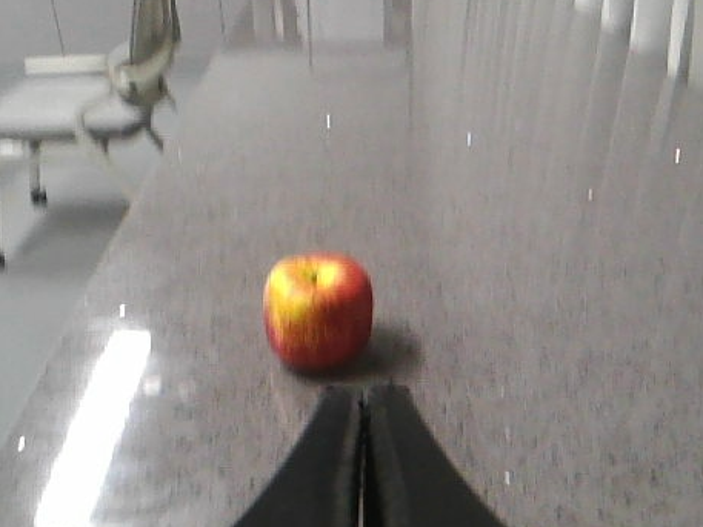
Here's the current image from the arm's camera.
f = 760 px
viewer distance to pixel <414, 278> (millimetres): 596
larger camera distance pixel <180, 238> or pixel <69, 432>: pixel <180, 238>
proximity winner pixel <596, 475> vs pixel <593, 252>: pixel <596, 475>
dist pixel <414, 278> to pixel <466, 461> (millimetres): 198
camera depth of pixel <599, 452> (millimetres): 426
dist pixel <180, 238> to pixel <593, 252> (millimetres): 350
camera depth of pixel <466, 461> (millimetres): 424
